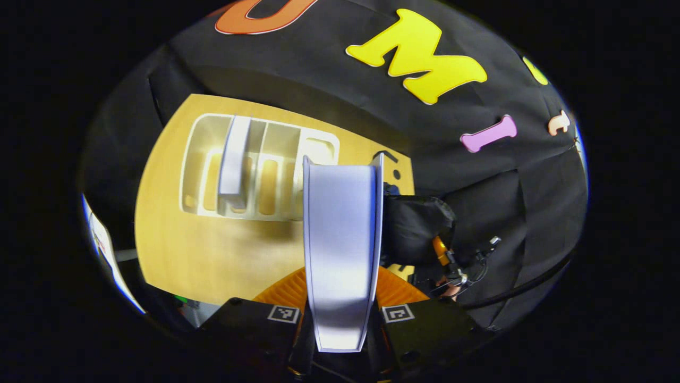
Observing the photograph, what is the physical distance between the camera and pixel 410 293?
80 millimetres

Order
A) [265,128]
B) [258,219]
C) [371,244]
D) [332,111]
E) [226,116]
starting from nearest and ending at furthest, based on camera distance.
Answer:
[371,244] → [226,116] → [265,128] → [258,219] → [332,111]

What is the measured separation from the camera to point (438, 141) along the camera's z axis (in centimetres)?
61.1

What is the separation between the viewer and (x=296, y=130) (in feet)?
1.14

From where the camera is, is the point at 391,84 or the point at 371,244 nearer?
the point at 371,244

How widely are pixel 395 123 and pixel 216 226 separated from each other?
694 millimetres

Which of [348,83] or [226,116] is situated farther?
[348,83]

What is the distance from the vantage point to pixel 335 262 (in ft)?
0.27

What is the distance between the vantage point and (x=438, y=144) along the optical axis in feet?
2.08

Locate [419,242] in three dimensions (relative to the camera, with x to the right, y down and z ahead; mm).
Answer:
(260, 181, 483)

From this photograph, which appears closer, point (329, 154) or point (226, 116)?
point (226, 116)

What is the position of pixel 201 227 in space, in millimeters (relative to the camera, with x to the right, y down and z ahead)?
(-354, 99, 314)

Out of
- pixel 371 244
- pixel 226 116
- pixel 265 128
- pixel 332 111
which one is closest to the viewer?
pixel 371 244

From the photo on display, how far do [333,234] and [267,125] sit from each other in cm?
33.6

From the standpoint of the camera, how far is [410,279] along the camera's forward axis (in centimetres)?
65.9

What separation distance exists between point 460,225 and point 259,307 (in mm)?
1209

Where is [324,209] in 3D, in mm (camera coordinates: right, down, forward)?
(-8, 9, 83)

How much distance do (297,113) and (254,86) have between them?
205 mm

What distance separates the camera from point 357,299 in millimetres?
83

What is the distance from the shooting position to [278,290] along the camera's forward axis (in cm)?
8.7

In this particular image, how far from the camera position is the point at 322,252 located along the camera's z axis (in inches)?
3.25

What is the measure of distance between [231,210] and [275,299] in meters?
0.38

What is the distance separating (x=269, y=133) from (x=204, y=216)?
0.963 ft
